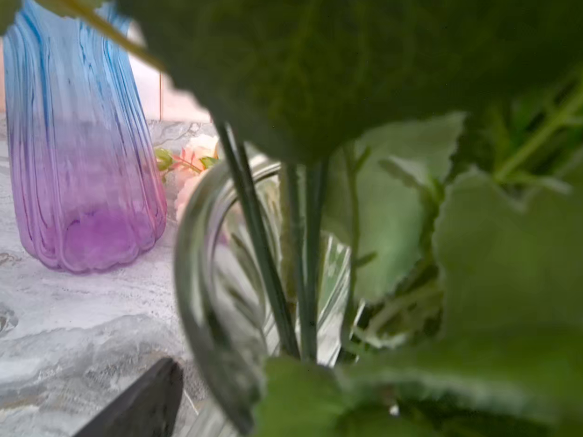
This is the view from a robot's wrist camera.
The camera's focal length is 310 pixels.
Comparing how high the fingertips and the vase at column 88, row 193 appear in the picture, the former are lower.
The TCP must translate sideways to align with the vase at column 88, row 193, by 0.174 metres to the left.
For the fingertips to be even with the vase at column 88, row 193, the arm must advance 0.143 metres.
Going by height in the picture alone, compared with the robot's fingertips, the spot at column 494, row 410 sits lower.
